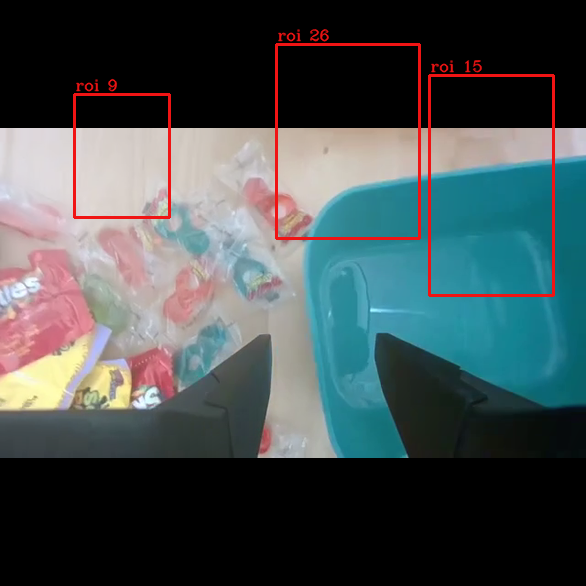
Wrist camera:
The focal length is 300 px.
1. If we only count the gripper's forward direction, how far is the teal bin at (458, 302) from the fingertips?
0.110 meters.
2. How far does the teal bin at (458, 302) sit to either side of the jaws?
Right: 0.114 meters.
